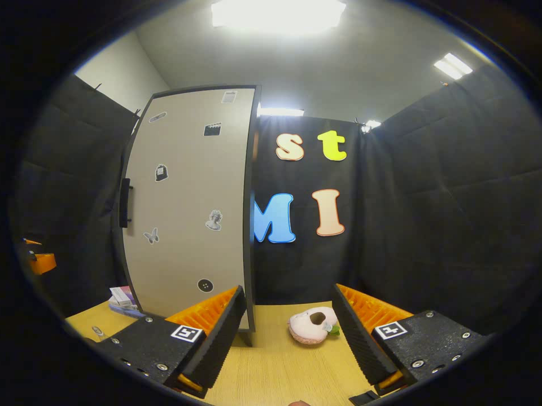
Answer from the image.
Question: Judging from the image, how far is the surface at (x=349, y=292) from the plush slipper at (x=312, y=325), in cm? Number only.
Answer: 47.4

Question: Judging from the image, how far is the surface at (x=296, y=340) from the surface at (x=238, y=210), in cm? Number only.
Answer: 52.2

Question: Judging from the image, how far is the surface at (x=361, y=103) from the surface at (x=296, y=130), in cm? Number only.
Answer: 127.3

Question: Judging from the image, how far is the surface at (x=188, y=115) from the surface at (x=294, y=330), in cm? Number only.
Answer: 73.7

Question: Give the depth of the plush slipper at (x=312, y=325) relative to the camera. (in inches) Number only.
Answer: 17.0

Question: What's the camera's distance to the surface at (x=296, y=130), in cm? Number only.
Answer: 113.6

